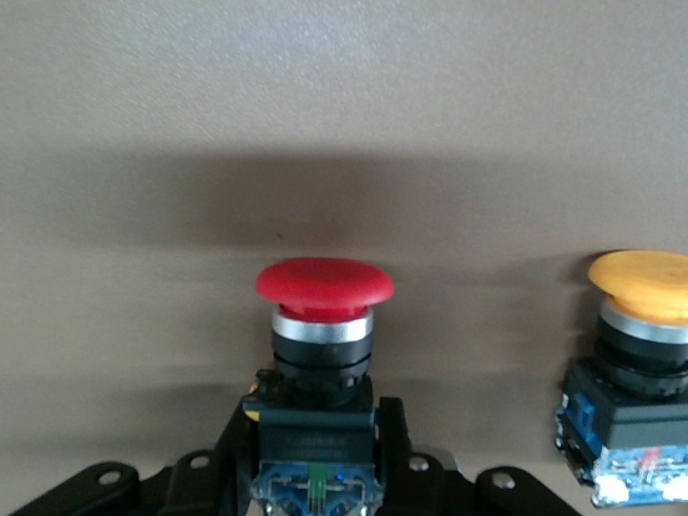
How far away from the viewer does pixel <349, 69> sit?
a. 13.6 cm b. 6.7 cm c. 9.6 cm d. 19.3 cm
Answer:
a
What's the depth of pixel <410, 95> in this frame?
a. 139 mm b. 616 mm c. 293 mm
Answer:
a
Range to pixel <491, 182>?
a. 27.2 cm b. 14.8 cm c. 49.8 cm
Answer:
b
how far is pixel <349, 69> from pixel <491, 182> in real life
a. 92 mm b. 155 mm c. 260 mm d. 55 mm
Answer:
d
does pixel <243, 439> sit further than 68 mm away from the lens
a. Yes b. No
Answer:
a
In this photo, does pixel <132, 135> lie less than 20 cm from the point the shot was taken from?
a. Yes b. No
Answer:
a
